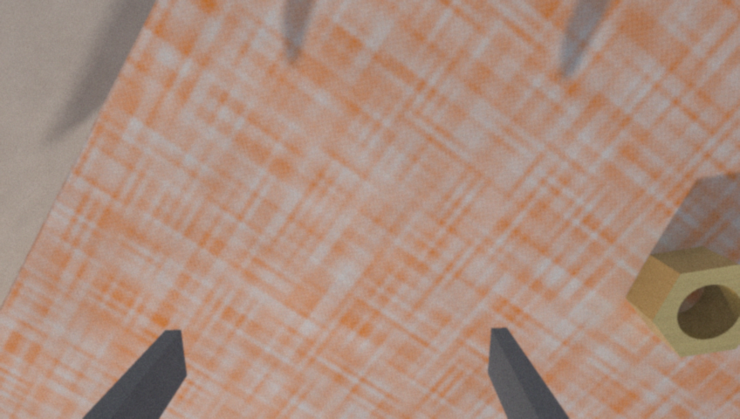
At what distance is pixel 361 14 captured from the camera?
164 millimetres

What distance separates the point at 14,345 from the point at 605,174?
28.6 centimetres

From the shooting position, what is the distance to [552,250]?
188 mm

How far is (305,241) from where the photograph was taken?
19.0 centimetres

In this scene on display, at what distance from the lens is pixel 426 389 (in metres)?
0.210

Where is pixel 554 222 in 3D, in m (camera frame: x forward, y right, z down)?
(0.185, 0.080, 0.005)

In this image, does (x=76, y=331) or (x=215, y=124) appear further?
(x=76, y=331)

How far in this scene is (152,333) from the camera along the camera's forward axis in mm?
205

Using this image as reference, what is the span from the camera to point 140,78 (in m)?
0.173

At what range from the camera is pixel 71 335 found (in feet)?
0.678

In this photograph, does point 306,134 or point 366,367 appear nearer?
point 306,134

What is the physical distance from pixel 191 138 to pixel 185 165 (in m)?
0.012

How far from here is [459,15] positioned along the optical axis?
0.163 m

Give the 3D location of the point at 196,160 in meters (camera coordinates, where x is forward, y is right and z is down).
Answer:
(0.181, -0.073, -0.021)

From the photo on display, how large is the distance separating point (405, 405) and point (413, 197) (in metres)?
0.107

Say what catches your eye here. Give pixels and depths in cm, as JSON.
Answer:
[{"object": "nut", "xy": [705, 316], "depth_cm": 18.6}]

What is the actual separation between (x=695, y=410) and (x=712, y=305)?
2.47 inches
